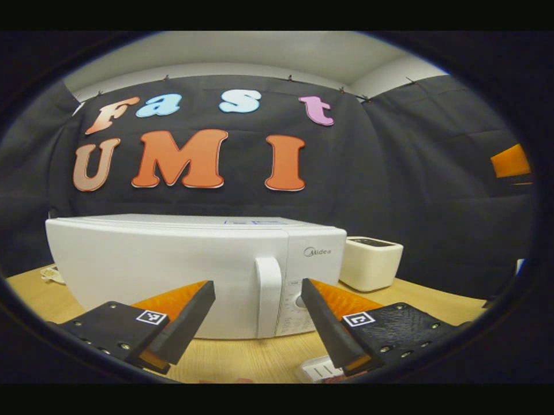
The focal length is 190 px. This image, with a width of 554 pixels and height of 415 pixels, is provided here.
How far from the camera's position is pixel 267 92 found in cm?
74.7

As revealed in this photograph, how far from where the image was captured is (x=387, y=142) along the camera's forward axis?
87.9 centimetres

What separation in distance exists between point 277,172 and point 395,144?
78.6 cm

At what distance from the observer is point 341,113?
0.850m

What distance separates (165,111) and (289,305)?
91.4cm

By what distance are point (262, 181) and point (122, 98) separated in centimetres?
98.6

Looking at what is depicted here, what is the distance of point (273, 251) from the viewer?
0.191 meters

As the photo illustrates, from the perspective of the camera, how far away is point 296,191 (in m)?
0.703

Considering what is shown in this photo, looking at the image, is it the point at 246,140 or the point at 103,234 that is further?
the point at 246,140

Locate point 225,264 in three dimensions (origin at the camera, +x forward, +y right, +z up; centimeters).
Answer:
(17.8, -5.3, -6.8)

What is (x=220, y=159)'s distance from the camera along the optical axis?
0.638m

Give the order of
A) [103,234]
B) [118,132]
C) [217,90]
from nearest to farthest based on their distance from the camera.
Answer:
[103,234] → [118,132] → [217,90]

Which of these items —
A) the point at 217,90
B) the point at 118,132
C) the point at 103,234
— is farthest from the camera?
the point at 217,90

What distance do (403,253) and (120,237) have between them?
3.207ft

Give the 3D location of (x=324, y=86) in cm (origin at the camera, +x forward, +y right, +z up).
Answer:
(87.9, 32.3, 83.5)

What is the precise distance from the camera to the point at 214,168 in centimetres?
63.3

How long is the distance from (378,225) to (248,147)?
0.653 meters

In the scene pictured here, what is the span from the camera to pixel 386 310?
0.073 m

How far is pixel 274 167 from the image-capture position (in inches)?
27.02

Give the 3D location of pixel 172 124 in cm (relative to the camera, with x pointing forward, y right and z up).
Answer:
(61.1, -42.2, 40.2)

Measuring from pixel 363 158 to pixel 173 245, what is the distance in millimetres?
882

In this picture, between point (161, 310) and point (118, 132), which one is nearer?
point (161, 310)

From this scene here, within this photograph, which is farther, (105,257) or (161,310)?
(105,257)
